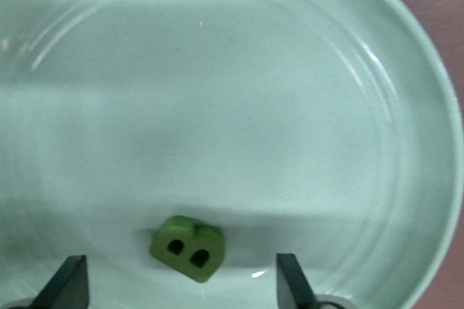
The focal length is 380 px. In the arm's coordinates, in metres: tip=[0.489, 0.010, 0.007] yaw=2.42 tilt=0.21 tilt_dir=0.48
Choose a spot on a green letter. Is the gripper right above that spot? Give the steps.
Green letter: pixel (188, 248)
Spot straight below the gripper: (182, 263)
Gap right in the picture ≈ 0.003 m
Gap up in the picture ≈ 0.009 m
Picture right, in the arm's axes = (cos(yaw), sin(yaw)) = (cos(2.42), sin(2.42)) = (-0.751, 0.661)
Picture up, in the arm's axes = (-sin(yaw), cos(yaw)) = (-0.661, -0.751)
Move = gap right * picture right + gap up * picture up = 0.003 * (-0.751, 0.661) + 0.009 * (-0.661, -0.751) = (-0.008, -0.005) m
Target = tip + move = (0.489, 0.010) + (-0.008, -0.005) = (0.481, 0.005) m
Length of the move = sqrt((-0.008)^2 + (-0.005)^2) = 0.009 m
Lined up (within 0.02 m)? 0.009 < 0.02, so yes
